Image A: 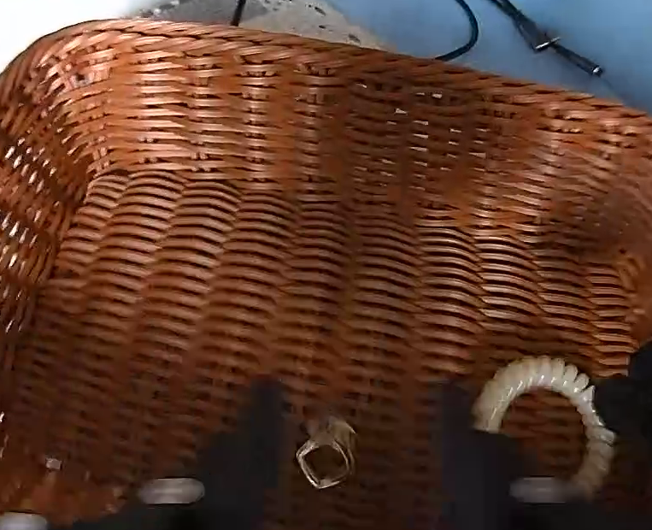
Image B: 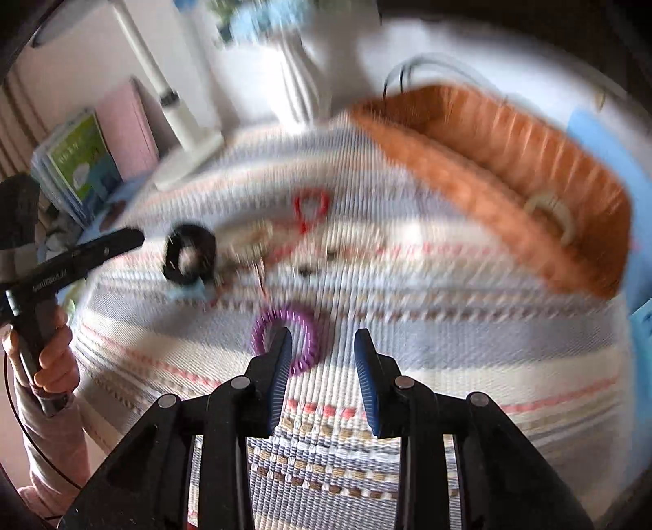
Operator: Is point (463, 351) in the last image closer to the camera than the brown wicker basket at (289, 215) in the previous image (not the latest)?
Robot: Yes.
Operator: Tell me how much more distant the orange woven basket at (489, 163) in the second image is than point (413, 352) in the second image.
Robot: 62 millimeters.
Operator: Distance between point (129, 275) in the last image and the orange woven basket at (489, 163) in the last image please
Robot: 473 millimeters.
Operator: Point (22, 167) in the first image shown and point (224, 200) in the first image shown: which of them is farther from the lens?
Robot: Point (224, 200) in the first image shown.
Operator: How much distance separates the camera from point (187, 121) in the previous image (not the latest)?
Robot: 203 millimeters.
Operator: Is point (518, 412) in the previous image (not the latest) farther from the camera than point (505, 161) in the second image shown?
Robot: No.
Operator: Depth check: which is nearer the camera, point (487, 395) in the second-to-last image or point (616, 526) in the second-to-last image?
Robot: Point (616, 526) in the second-to-last image.
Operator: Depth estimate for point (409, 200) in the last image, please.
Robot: 224 millimeters.
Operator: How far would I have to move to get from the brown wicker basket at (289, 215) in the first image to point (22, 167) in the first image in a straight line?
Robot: 107 millimeters.
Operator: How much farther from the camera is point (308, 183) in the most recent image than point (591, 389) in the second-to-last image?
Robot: 108 millimeters.
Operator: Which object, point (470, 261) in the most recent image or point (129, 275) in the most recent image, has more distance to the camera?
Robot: Point (129, 275) in the most recent image.
